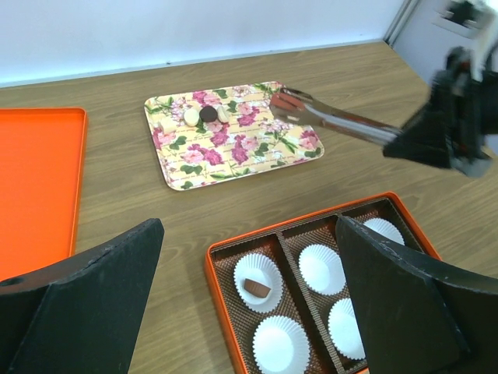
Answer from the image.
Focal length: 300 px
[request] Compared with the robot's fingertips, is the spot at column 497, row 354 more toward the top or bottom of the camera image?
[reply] Bottom
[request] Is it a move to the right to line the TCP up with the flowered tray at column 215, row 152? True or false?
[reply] False
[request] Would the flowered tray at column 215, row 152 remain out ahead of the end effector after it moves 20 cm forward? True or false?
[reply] True
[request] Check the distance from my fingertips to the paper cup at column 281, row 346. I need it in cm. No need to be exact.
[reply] Approximately 29 cm
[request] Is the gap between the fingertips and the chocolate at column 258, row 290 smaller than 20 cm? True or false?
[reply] False
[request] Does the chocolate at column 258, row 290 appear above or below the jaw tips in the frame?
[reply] Below
